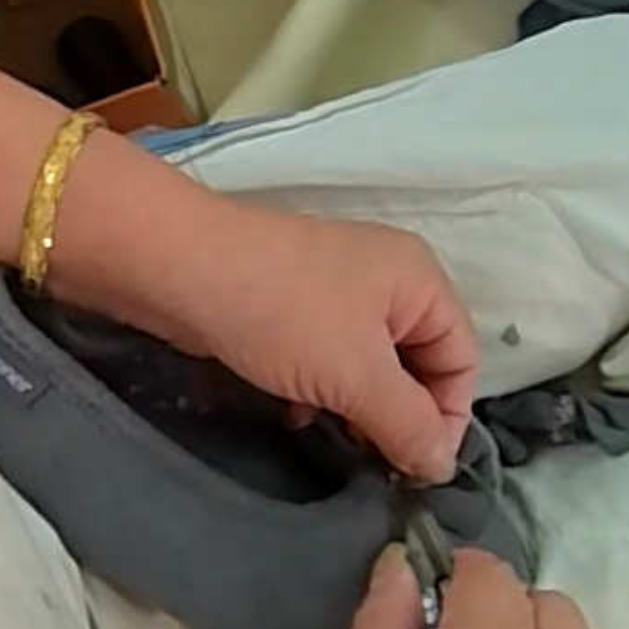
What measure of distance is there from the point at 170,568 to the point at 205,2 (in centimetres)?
63.7

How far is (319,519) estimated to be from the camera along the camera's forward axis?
0.346 meters

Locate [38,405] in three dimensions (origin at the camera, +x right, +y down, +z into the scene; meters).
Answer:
(-0.084, 0.027, 0.322)

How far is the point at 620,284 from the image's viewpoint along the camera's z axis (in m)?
0.394

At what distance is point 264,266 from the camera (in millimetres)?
309

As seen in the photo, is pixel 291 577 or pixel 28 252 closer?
pixel 28 252

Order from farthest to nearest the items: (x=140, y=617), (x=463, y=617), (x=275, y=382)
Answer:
1. (x=140, y=617)
2. (x=275, y=382)
3. (x=463, y=617)

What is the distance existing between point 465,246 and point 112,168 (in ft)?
0.462

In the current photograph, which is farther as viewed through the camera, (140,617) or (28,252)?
(140,617)

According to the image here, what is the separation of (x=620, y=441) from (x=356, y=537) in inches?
5.34

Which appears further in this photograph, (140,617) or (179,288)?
(140,617)

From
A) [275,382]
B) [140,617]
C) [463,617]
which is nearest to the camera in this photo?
[463,617]

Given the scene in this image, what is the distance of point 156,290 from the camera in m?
0.309

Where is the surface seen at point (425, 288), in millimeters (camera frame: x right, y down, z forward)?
(36, -9, 329)

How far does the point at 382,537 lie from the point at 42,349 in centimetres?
12.6

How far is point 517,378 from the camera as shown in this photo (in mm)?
418

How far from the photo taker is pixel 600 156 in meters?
0.377

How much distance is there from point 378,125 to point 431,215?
44 mm

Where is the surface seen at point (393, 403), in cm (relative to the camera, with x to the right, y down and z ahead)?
(2.5, 2.7, 32.0)

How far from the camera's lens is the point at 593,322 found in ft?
1.330

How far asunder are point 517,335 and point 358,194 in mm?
84

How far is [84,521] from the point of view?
33.6 cm

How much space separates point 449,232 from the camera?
14.98 inches
